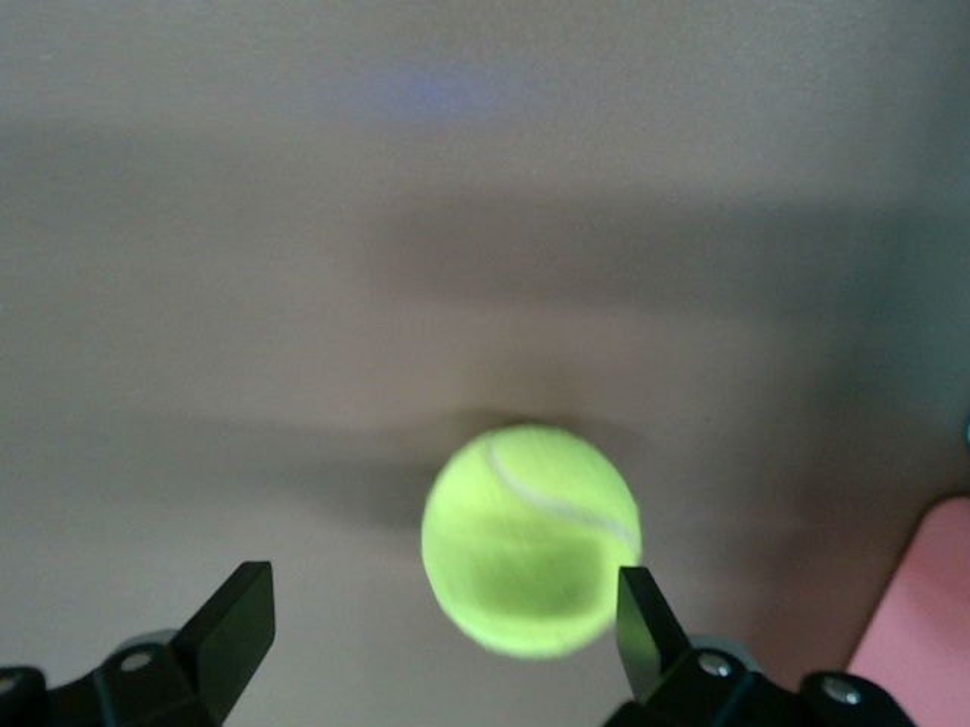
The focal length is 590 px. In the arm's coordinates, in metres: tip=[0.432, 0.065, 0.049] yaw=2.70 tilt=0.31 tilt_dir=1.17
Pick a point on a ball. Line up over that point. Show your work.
Ball: at (531, 541)
Where the gripper would land: (451, 561)
Offset right in the image ~ 0.024 m
Offset up in the image ~ 0.008 m
Image right, in the arm's axes = (cos(yaw), sin(yaw)) = (cos(2.70), sin(2.70)) = (-0.904, 0.427)
Image up, in the arm's axes = (-sin(yaw), cos(yaw)) = (-0.427, -0.904)
Move = offset right * image right + offset up * image up = 0.024 * (-0.904, 0.427) + 0.008 * (-0.427, -0.904) = (-0.025, 0.003) m
Target = tip + move = (0.432, 0.065) + (-0.025, 0.003) = (0.407, 0.068) m
Length of the move = sqrt((-0.025)**2 + 0.003**2) = 0.025 m
Lined up before moving (within 0.02 m)? 0.025 >= 0.02, so no
